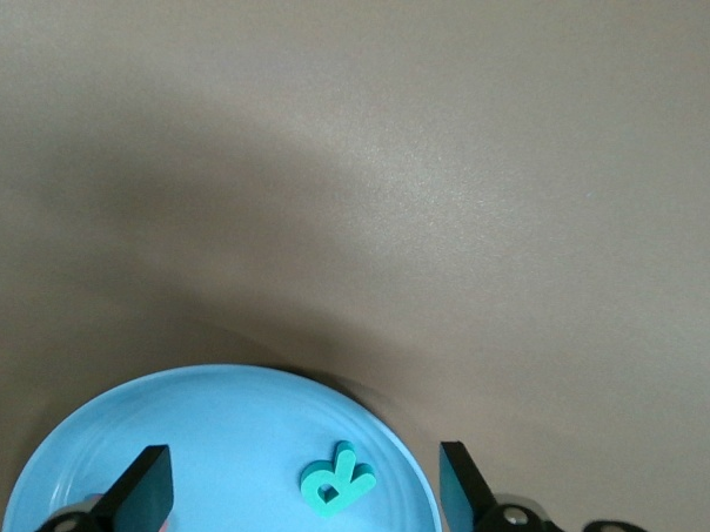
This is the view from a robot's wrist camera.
the blue plate at (243, 429) depth: 0.214 metres
the blue plate at (243, 429) sideways distance from gripper: 0.032 metres to the left
